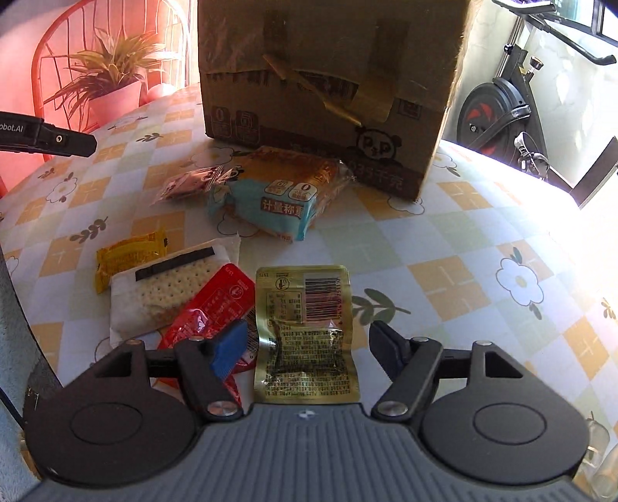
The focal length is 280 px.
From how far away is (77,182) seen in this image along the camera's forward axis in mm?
295

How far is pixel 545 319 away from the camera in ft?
0.581

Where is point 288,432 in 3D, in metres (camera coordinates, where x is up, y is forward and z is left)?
(-0.035, 0.049, 0.004)

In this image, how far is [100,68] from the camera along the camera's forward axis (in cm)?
39.0

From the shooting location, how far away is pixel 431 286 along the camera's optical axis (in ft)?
0.661

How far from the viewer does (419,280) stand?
205 mm

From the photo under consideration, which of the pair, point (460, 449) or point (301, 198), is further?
point (301, 198)

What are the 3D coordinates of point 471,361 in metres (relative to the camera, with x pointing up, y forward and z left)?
(-0.032, 0.072, -0.049)

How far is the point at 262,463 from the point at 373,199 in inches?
10.21

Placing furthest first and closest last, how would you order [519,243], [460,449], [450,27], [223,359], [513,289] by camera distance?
[519,243] → [513,289] → [450,27] → [223,359] → [460,449]

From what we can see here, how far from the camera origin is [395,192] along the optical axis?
0.896 feet

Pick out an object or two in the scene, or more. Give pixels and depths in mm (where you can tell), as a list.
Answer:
- red packet (216,305): 153 mm
- yellow packet (127,258): 194 mm
- flowered table (464,239): 240 mm
- small clear wrapper (189,184)
- blue bread pack (278,193): 200 mm
- gold packet (305,320): 147 mm

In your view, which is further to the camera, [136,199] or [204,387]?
[136,199]

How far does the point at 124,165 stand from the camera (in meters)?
0.319

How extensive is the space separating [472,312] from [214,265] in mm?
185

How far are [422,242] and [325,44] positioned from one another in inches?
7.69

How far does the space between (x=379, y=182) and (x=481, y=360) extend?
0.231 metres

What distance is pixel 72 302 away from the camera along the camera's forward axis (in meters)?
0.174
